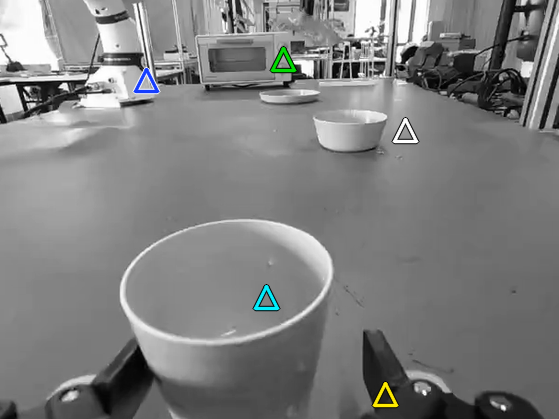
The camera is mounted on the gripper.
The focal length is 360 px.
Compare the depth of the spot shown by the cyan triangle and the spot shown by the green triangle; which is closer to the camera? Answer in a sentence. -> Between the spot shown by the green triangle and the spot shown by the cyan triangle, the nearer to the camera turns out to be the spot shown by the cyan triangle.
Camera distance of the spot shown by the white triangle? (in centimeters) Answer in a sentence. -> The spot shown by the white triangle appears at a camera distance of 69.0 centimetres.
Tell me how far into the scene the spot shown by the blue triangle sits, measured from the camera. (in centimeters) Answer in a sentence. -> The depth of the spot shown by the blue triangle is 113.6 centimetres.
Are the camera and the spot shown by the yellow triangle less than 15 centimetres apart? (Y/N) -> Y.
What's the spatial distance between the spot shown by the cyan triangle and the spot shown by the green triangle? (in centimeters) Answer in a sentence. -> The estimated distance from the spot shown by the green triangle to the spot shown by the cyan triangle is 136.8 centimetres.
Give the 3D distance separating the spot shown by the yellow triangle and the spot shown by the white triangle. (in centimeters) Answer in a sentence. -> The 3D distance between the spot shown by the yellow triangle and the spot shown by the white triangle comes to 65.8 centimetres.
